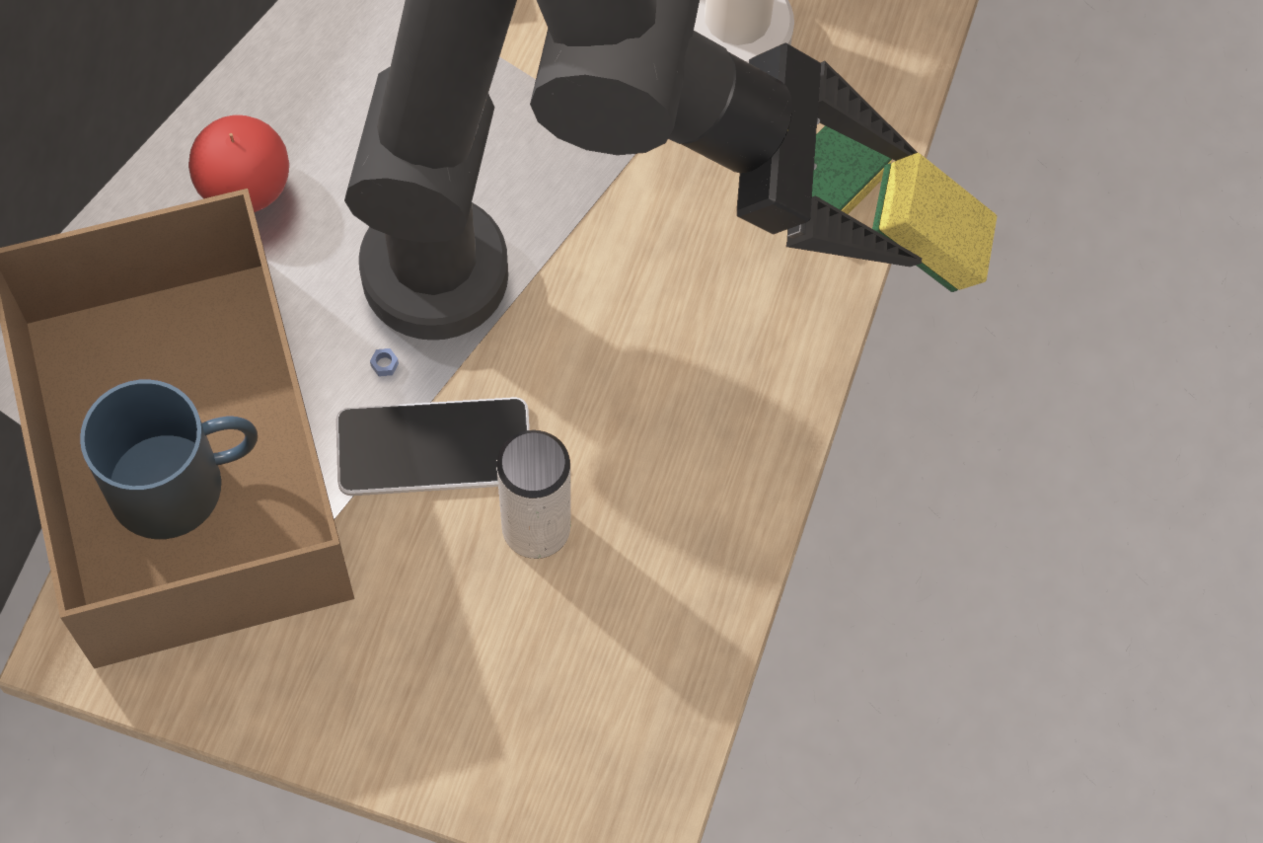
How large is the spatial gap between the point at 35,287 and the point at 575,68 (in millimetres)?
586

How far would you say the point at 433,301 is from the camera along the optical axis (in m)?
1.754

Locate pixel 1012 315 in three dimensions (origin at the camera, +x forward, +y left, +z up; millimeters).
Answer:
(2782, -477, 133)

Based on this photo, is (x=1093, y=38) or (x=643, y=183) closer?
(x=643, y=183)

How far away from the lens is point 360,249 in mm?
1775

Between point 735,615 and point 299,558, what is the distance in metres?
0.339

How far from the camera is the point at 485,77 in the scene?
1.478 m

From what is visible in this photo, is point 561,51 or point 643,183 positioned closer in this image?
point 561,51

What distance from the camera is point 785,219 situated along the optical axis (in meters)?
1.464

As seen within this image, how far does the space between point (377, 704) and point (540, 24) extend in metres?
0.613

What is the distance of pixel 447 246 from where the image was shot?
1690 mm

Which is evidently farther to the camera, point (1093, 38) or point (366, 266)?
point (1093, 38)

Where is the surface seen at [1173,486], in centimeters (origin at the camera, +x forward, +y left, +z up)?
(269.4, -65.7, -7.8)

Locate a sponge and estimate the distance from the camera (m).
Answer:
(935, 222), 1.556 m

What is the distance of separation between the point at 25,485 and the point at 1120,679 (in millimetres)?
1285

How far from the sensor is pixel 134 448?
1.728m

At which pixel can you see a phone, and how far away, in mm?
(424, 444), 1734 mm

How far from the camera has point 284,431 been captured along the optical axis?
1741 mm

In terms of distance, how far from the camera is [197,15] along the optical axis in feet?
8.560
